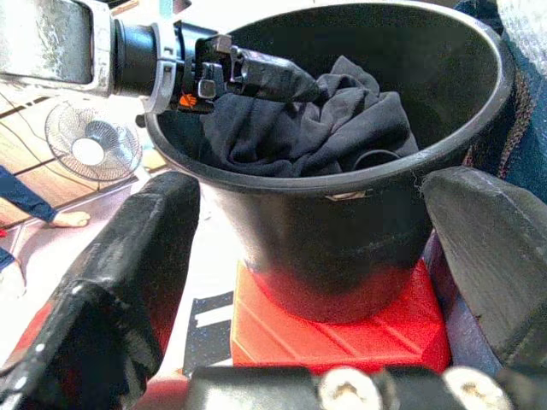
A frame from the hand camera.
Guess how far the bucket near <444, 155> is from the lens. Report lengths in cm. About 20 cm.
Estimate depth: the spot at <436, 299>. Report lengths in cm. About 42 cm.
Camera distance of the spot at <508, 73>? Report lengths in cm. About 23 cm.
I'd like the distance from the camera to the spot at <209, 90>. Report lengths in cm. About 24 cm.
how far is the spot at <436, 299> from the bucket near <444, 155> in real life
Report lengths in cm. About 28 cm.
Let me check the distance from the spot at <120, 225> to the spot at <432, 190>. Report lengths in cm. About 8 cm.
